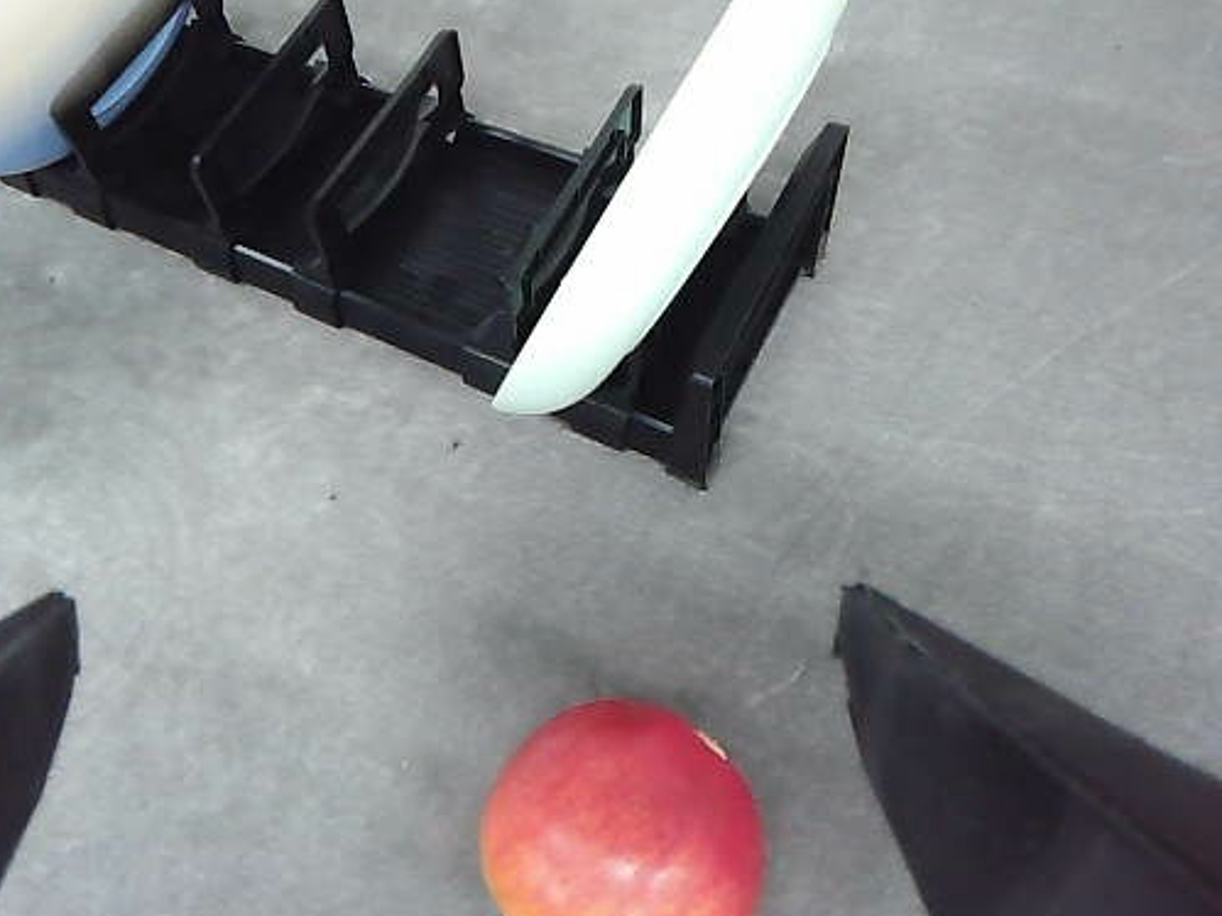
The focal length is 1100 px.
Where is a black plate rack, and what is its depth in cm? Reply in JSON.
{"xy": [424, 229], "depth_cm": 49.4}
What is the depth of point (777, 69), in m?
0.30
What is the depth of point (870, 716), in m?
0.12
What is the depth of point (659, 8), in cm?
54.7
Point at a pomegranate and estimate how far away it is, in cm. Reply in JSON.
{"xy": [620, 819], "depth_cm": 29.7}
